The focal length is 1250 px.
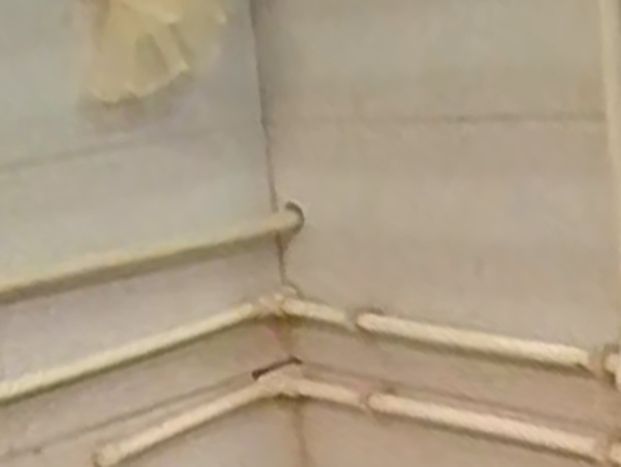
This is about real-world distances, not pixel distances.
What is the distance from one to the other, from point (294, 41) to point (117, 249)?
32.7 cm

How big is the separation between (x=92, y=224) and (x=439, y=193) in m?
0.41

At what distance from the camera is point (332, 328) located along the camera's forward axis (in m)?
1.46

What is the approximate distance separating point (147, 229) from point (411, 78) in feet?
1.18

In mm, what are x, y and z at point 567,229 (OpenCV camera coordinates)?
(279, -5, 1386)

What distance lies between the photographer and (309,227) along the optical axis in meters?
1.55

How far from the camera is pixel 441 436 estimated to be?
1.40 metres

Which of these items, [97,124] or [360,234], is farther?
[360,234]

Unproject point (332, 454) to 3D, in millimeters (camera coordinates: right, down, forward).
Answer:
(26, 264, 1518)

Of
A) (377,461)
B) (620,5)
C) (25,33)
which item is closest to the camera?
(620,5)

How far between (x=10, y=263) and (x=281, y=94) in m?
0.40

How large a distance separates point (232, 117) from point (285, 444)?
40.1 centimetres

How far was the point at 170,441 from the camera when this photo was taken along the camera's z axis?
4.744 ft

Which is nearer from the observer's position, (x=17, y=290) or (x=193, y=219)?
(x=17, y=290)

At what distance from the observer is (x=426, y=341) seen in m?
1.40

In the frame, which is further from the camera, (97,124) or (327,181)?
(327,181)

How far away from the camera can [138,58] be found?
1347 mm

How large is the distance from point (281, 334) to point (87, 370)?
10.32 inches

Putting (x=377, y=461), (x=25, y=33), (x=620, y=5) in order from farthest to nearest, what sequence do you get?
(x=377, y=461)
(x=25, y=33)
(x=620, y=5)

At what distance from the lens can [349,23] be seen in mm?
1469

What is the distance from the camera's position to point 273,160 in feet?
5.08

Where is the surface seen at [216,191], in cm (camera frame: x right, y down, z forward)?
(-11.5, -5.1, 152.2)

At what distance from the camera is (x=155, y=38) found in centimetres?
133.1
